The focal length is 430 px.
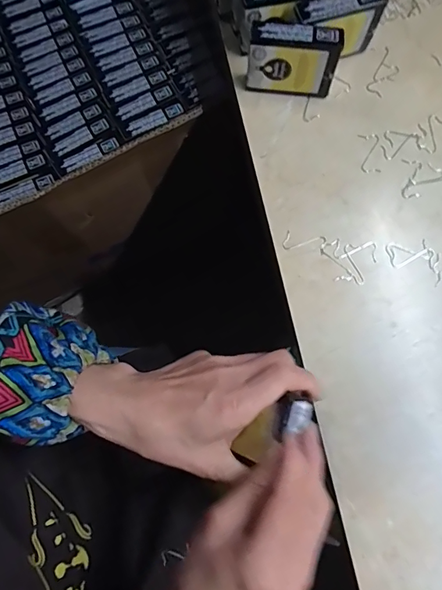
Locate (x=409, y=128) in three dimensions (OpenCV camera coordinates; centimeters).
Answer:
(16.5, -14.6, 37.6)

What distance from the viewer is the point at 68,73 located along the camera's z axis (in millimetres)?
461

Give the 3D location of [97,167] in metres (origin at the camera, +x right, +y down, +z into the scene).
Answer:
(-0.125, -0.129, 0.435)

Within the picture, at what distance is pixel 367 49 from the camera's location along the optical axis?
0.391 meters

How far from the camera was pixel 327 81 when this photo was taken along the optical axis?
36.1cm

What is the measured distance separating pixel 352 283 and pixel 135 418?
7.75 inches

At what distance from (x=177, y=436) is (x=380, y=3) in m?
0.362

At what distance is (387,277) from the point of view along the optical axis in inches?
13.72

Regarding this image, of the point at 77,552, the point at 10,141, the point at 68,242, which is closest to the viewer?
the point at 77,552

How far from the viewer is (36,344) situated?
0.970 ft

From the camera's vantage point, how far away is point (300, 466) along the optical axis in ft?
0.861

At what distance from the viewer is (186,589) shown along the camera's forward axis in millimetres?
258

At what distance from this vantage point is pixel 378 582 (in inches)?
11.89

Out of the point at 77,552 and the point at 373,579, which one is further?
the point at 77,552

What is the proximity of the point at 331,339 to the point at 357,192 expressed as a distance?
129mm

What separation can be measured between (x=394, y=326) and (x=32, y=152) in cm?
38.7

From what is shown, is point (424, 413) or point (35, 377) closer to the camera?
point (35, 377)

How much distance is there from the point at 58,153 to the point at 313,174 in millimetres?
259

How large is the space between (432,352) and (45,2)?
54.8 cm

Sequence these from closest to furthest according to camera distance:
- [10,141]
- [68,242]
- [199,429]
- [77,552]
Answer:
[199,429] < [77,552] < [10,141] < [68,242]

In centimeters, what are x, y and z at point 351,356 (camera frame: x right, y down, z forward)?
(10.2, 4.8, 33.5)

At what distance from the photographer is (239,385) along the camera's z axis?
279 millimetres

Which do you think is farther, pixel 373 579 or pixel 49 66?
pixel 49 66
